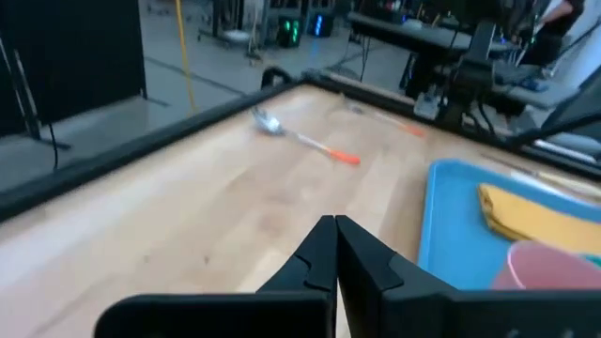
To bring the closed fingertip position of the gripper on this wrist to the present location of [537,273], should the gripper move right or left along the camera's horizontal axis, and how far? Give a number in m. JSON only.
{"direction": "right", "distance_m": 0.151}

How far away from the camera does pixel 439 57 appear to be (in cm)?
106.2

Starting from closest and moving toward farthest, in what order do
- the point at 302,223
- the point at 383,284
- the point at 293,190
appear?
the point at 383,284, the point at 302,223, the point at 293,190

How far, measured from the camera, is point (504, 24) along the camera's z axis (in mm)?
437

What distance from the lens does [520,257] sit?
203 mm

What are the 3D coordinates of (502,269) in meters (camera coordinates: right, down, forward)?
(0.127, 0.062, 0.191)

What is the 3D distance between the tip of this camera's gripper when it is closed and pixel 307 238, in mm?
25

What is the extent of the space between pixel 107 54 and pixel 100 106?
348mm

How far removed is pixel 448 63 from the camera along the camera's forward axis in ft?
3.389

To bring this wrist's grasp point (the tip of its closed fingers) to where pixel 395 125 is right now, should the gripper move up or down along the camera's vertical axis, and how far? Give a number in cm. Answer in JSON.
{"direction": "up", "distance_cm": 12.1}

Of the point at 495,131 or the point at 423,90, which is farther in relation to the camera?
the point at 423,90

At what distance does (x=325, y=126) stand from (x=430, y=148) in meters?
0.212

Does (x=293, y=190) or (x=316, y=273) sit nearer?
(x=316, y=273)

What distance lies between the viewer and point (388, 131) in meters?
0.622

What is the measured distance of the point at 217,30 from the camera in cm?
425.2

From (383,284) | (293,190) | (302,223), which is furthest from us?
(293,190)

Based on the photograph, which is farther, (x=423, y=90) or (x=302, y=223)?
(x=423, y=90)

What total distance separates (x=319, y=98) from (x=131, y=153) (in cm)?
44.9

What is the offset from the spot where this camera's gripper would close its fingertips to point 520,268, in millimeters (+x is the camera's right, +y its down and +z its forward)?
(138, 46, 95)

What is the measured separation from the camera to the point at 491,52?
628 mm

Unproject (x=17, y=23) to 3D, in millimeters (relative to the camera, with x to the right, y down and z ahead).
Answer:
(-1396, -728, 1477)

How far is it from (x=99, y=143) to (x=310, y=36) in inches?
176.23

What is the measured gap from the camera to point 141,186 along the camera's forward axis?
13.52 inches

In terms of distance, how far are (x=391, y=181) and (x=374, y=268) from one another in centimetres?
41.1

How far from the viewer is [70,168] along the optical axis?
329 millimetres

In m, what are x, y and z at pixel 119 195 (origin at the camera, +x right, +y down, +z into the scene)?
(-0.197, 0.026, 0.325)

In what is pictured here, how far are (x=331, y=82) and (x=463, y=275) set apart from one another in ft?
1.933
